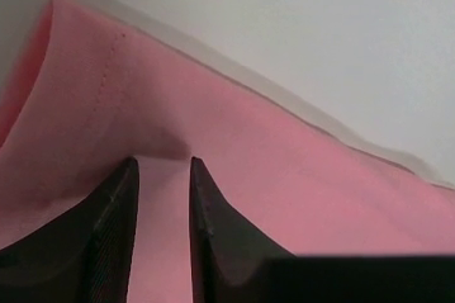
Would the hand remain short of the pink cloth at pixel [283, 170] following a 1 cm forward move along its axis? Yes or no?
Yes
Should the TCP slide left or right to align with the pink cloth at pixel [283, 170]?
Right
